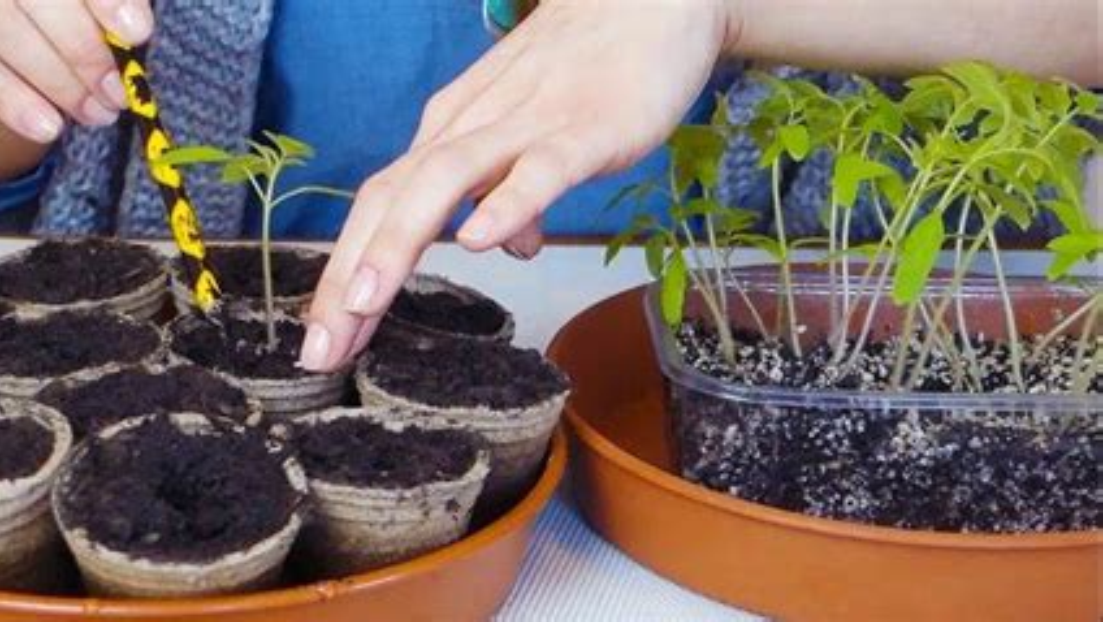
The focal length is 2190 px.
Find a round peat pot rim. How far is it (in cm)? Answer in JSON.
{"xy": [399, 425], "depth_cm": 59.7}
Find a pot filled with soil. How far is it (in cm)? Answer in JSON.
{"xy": [180, 506], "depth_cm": 55.9}
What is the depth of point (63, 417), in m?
0.587
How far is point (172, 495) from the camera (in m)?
0.561
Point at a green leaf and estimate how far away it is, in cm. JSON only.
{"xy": [916, 258], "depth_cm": 59.8}
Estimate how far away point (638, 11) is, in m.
0.660
